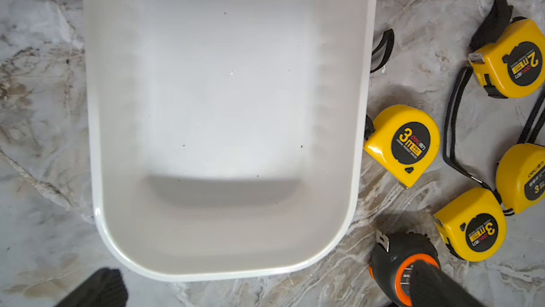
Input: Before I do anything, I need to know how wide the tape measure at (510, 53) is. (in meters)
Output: 0.069 m
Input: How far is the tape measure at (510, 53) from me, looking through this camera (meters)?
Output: 0.253 m
